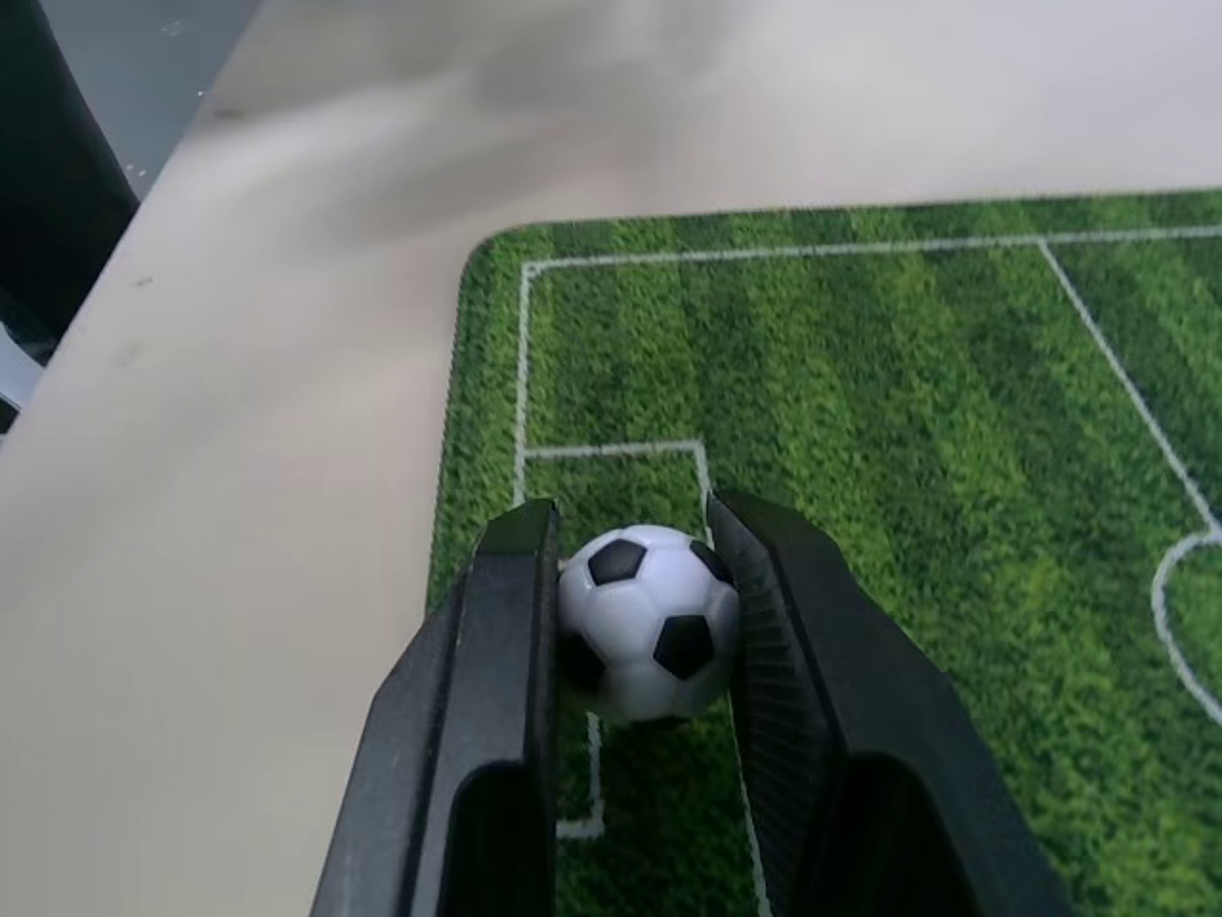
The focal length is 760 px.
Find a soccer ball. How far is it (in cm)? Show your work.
Location: (646, 621)
Edges: (649, 526), (649, 721)
Size in pixels = 721 − 526 = 195 px
Real size ≈ 2.2 cm
Depth = focal length × real size ÷ size in pixels = 760 × 2.2 ÷ 195 = 8.6 cm
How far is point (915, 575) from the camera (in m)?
0.112
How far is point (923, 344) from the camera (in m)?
0.138
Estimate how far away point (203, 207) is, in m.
0.188
